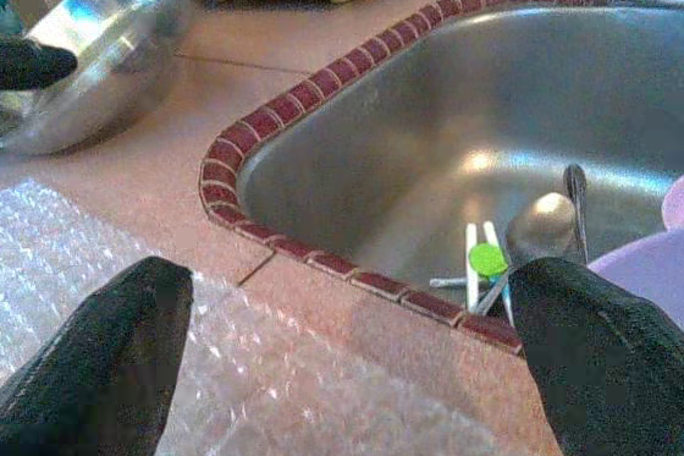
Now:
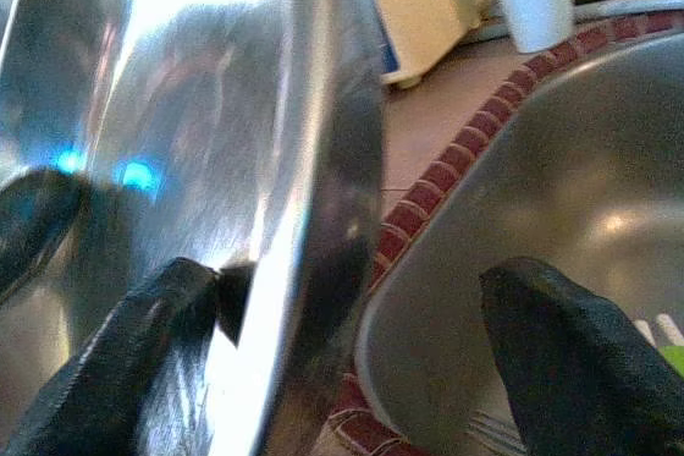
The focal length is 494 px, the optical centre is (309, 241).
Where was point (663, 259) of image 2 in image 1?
[507, 194]
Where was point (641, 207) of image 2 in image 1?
[502, 150]
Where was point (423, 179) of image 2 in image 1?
[328, 68]
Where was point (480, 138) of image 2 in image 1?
[384, 51]
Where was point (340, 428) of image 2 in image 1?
[213, 211]
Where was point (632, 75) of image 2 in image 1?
[517, 33]
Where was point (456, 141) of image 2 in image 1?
[363, 46]
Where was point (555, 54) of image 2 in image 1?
[462, 0]
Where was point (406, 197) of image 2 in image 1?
[310, 78]
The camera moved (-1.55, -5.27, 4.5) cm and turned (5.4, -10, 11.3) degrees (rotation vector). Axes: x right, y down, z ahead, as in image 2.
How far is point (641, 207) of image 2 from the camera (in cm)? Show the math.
Same point in image 1: (502, 150)
Lens distortion: small
With the camera's turn undone = (502, 150) rotated by (-5.4, 10, -11.3) degrees = (585, 144)
Disparity in y = 144 - 207 = -63 px
Pixels from centre = 144 - 241 = -97 px
Depth = (focal length * move down - pixels from centre * move ahead) / disparity = (494 * (-5.27) - (-97) * 4.5) / (-63) = (-2603.38 - (-436.5)) / (-63) = -2166.88 / (-63) = 34.4 cm
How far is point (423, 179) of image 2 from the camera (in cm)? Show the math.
Same point in image 1: (328, 68)
Lens distortion: small
With the camera's turn undone = (328, 68) rotated by (-5.4, 10, -11.3) degrees = (384, 107)
Disparity in y = 107 - 179 = -72 px
Pixels from centre = 107 - 241 = -134 px
Depth = (focal length * move down - pixels from centre * move ahead) / disparity = (494 * (-5.27) - (-134) * 4.5) / (-72) = (-2603.38 - (-603)) / (-72) = -2000.38 / (-72) = 27.8 cm
